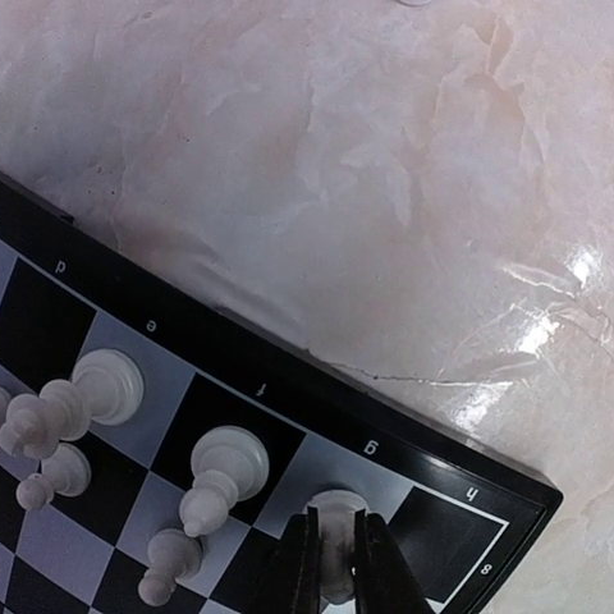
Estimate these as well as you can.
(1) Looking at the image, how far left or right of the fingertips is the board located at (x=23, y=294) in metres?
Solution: 0.088 to the left
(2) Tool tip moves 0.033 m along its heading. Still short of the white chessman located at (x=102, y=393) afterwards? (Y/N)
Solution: N
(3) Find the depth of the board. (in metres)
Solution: 0.108
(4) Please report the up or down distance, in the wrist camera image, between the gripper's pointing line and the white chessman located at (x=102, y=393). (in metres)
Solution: 0.027 up
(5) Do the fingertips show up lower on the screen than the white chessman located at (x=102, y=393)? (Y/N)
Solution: Y
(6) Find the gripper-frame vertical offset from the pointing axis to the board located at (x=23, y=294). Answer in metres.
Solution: 0.043 up
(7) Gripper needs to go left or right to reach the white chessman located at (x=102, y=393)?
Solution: left
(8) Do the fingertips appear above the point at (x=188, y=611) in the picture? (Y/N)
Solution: Y
